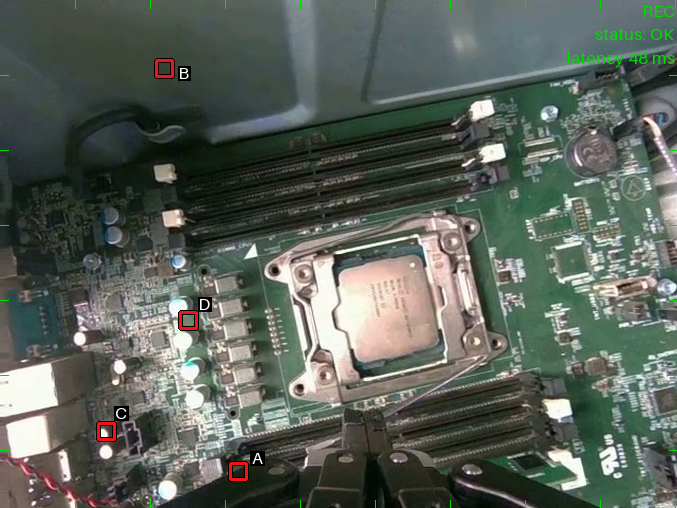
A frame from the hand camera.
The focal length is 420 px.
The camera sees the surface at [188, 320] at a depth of 19.2 cm.
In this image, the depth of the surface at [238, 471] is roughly 9.9 cm.
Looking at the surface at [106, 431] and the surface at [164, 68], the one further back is the surface at [106, 431].
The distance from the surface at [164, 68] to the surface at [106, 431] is 14.8 cm.
